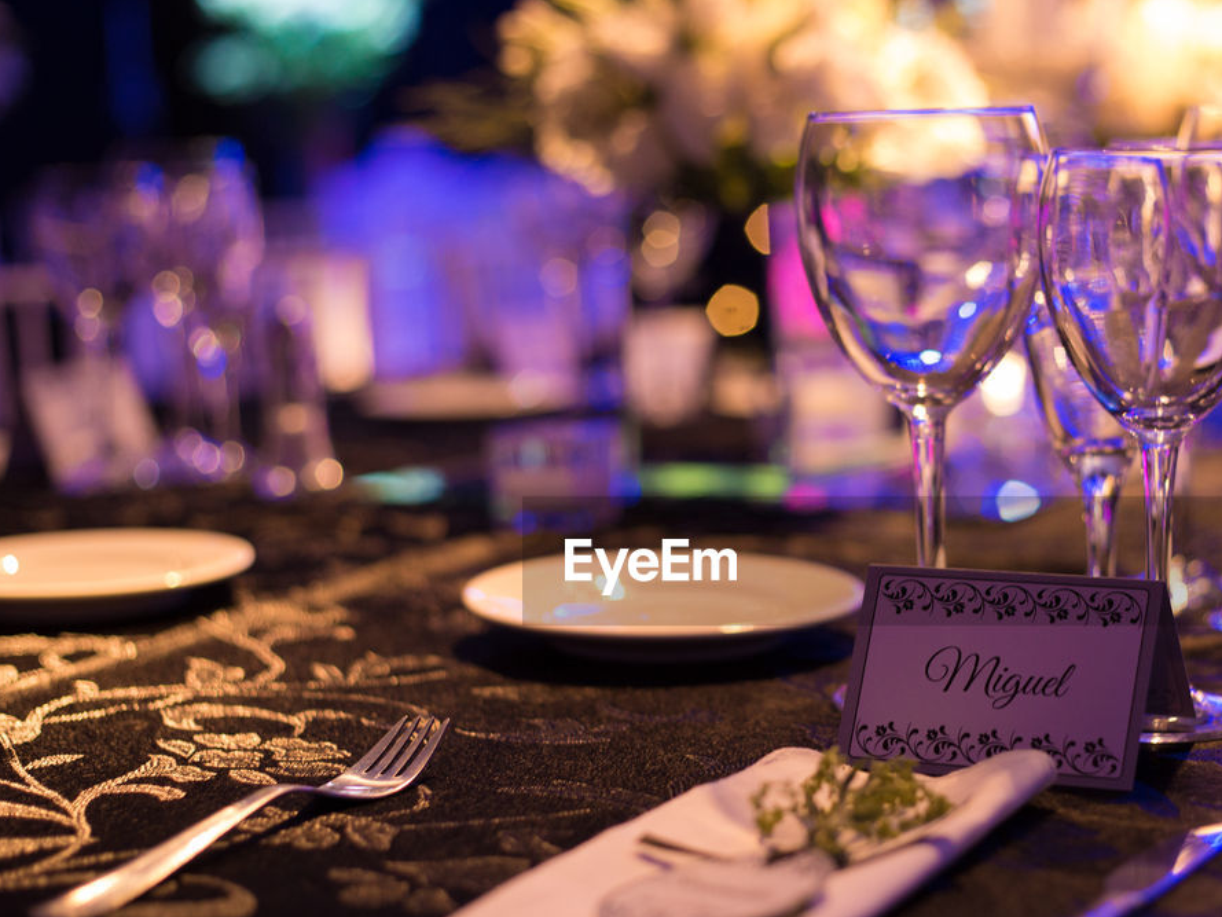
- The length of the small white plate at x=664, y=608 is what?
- approx. 16.3 cm
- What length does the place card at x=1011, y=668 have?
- approx. 11.2 cm
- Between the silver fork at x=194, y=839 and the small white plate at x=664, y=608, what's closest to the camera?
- the silver fork
